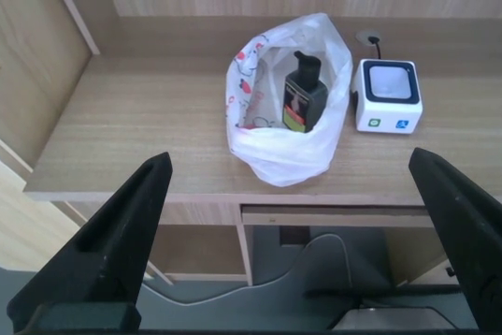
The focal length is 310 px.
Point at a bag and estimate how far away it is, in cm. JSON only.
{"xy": [286, 154], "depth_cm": 42.5}
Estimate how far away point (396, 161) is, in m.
0.500
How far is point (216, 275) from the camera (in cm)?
101.6
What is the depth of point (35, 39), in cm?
51.0
